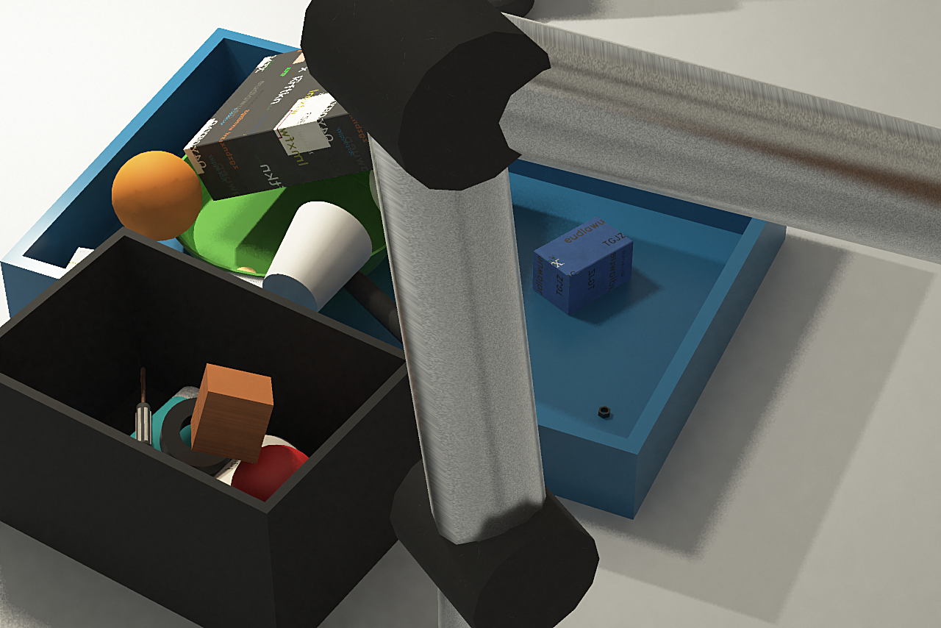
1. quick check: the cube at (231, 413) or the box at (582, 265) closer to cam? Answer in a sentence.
Of the cube at (231, 413) and the box at (582, 265), the camera is closer to the cube.
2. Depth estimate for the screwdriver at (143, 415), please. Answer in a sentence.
The range from the camera to the screwdriver at (143, 415) is 191 centimetres.
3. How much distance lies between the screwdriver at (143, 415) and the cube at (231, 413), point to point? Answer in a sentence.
The distance separating the screwdriver at (143, 415) and the cube at (231, 413) is roughly 19 centimetres.
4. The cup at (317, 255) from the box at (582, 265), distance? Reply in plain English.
Straight-line distance, the cup at (317, 255) to the box at (582, 265): 25 centimetres.
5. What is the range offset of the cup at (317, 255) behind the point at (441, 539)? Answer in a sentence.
How much farther the cup at (317, 255) is than the point at (441, 539) from the camera: 41 centimetres.
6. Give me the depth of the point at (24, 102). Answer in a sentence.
The camera sees the point at (24, 102) at a depth of 235 centimetres.
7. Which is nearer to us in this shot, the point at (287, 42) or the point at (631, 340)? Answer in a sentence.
Comparing how far the point at (287, 42) and the point at (631, 340) are from the camera, the nearer is the point at (631, 340).
